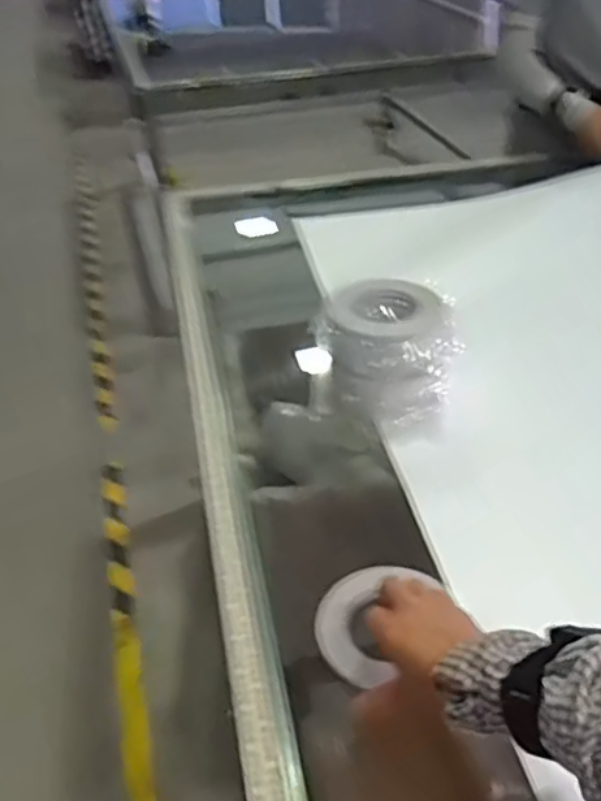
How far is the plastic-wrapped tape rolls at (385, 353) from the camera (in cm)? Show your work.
Endpoints: (385, 279), (387, 426)
True size: about 18.1 cm
Size in the image = sqrt((387 - 385)^2 + (426 - 279)^2) = 147 px
Focal length: about 750 px
Depth = focal length * true size / size in the image = 750 * 18.1 / 147 = 92.3 cm
